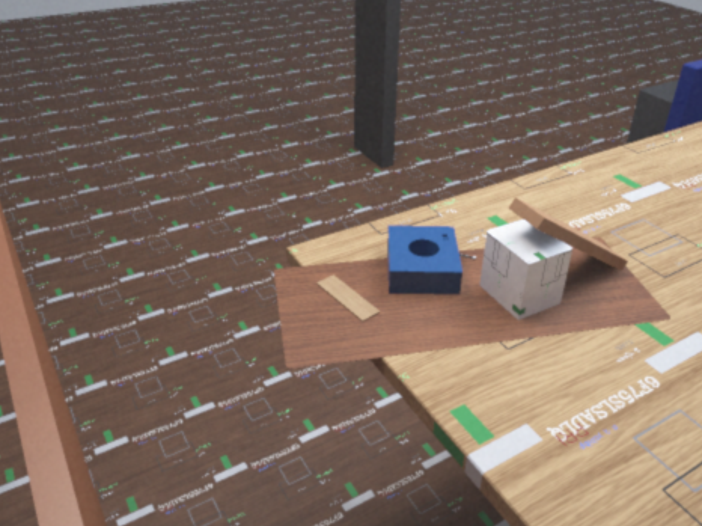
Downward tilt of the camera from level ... 36 degrees
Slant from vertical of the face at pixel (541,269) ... 1 degree
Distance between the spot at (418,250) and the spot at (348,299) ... 14.4 cm
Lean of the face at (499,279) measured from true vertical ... 0 degrees
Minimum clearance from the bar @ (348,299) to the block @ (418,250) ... 3.8 cm
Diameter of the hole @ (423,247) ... 4.7 cm
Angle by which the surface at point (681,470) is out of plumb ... 90 degrees
